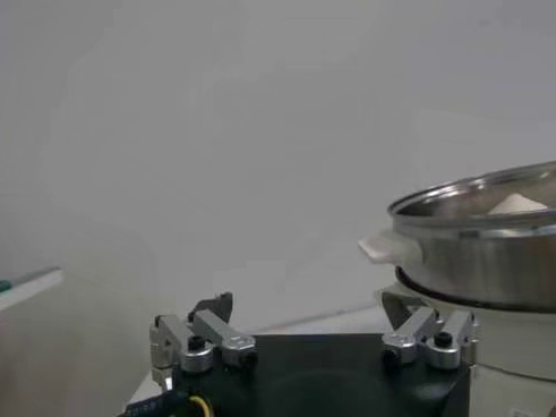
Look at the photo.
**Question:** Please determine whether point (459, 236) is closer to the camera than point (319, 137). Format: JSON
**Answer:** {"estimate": true}

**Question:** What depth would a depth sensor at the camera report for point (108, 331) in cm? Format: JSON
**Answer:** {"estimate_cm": 71.1}

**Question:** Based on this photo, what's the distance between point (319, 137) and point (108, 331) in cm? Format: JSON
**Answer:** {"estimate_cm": 53.8}

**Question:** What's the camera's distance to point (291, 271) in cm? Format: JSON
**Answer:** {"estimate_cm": 69.3}

